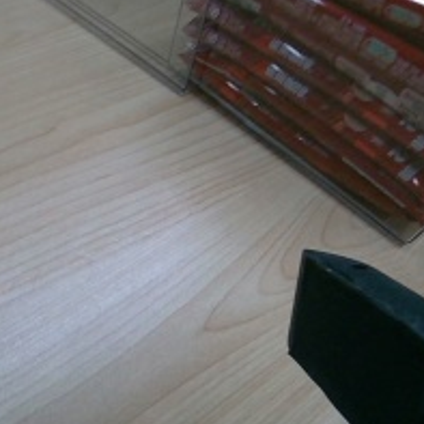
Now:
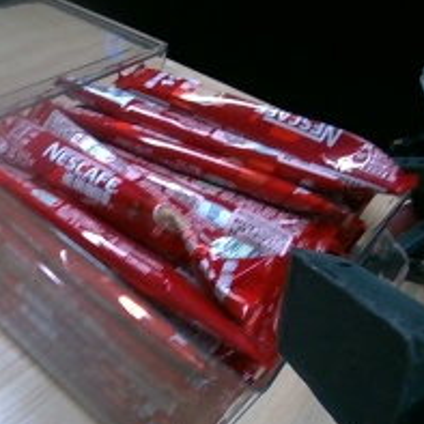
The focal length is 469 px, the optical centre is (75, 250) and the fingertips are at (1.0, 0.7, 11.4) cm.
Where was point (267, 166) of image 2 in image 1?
out of view
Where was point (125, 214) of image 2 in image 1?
out of view
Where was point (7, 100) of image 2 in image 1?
out of view
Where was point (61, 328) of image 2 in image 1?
[318, 78]
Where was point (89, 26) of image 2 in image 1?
out of view
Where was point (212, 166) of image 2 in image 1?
out of view
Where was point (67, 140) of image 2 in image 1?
out of view
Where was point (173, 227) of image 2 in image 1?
out of view
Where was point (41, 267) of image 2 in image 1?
[323, 2]
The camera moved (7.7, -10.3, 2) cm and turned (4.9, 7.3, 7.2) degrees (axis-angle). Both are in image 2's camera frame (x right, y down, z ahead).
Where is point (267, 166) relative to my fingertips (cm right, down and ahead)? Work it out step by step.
In image 1: out of view, so can't triangulate
Depth by eye ~ 19.8 cm
Right of the camera = (x - centre x) * depth / focal length = (267 - 75) * 19.8 / 469 = 8.1 cm
Down from the camera = (y - centre y) * depth / focal length = (166 - 250) * 19.8 / 469 = -3.5 cm
From the fingertips = (right, down, depth) - fingertips = (8.1, -3.5, 19.8) - (1.0, 0.7, 11.4) = (7.1, -4.2, 8.4) cm
If I closed now, would that point be between the fingertips? no
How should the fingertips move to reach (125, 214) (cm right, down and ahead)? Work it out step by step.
In image 1: out of view, so can't triangulate
Depth by eye ~ 17.4 cm
Right of the camera = (x - centre x) * depth / focal length = (125 - 75) * 17.4 / 469 = 1.9 cm
Down from the camera = (y - centre y) * depth / focal length = (214 - 250) * 17.4 / 469 = -1.3 cm
From the fingertips = (right, down, depth) - fingertips = (1.9, -1.3, 17.4) - (1.0, 0.7, 11.4) = (0.9, -2.0, 6.0) cm
If I closed now, would that point be between the fingertips? no
